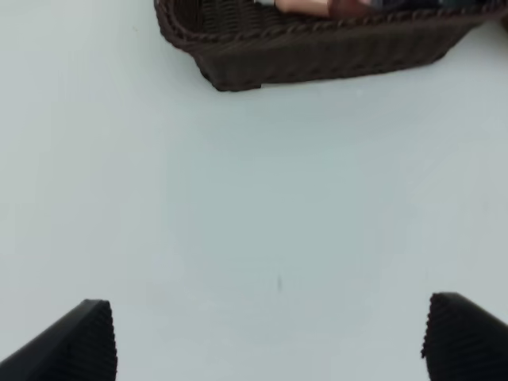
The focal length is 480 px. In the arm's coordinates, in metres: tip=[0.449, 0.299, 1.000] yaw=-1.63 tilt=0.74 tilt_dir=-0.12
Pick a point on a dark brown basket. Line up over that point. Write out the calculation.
Dark brown basket: pixel (246, 45)
Spot straight below the gripper: (242, 347)
Error right in the picture ≈ 0.000 m
Error up in the picture ≈ 0.224 m
Picture right, in the arm's axes = (cos(yaw), sin(yaw)) = (cos(-1.63), sin(-1.63)) = (-0.059, -0.998)
Picture up, in the arm's axes = (-sin(yaw), cos(yaw)) = (0.998, -0.059)
Move = error right × picture right + error up × picture up = 0.000 × (-0.059, -0.998) + 0.224 × (0.998, -0.059) = (0.224, -0.013) m
Goal = tip + move = (0.449, 0.299) + (0.224, -0.013) = (0.673, 0.286) m
Distance to move = √(0.224² + (-0.013)²) = 0.224 m
Lined up already (within 0.02 m)? 0.224 ≥ 0.02, so no
